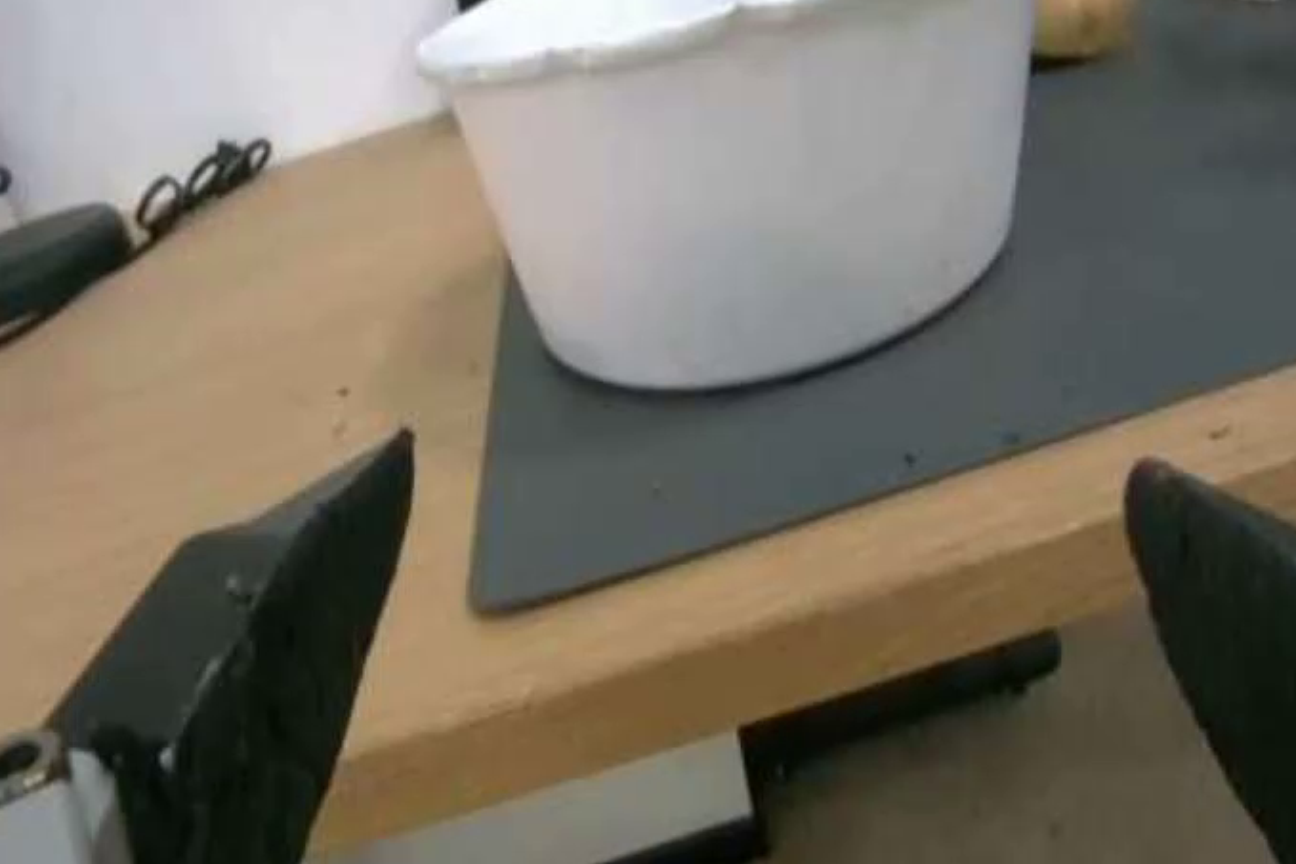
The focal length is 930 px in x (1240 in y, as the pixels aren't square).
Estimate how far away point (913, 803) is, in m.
1.19
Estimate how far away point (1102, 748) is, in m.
1.19
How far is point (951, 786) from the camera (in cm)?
119.5
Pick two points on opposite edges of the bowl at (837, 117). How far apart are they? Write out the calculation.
Real size ≈ 17.6 cm
Edges: (497, 222), (1030, 59)
Size in pixels = √((1030 − 497)² + (222 − 59)²) = 557 px
